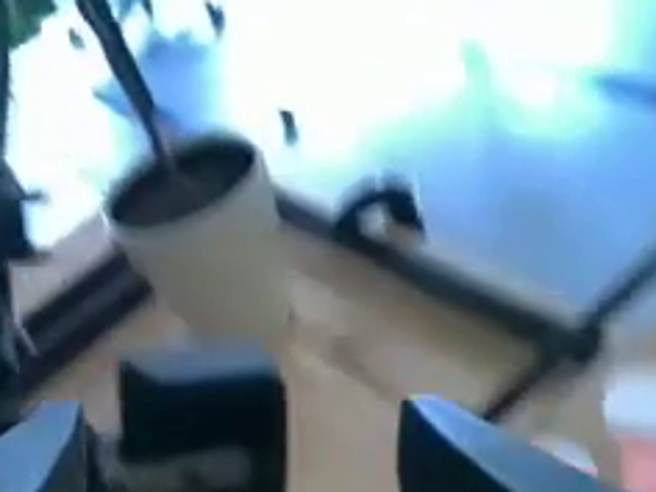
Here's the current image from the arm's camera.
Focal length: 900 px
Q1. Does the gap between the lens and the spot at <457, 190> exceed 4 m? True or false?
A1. False

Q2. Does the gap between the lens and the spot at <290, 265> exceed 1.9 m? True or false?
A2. False

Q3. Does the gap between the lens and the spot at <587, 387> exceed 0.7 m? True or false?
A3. False

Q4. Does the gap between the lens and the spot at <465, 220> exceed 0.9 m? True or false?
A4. True

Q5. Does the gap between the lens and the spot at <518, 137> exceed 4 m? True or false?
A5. False

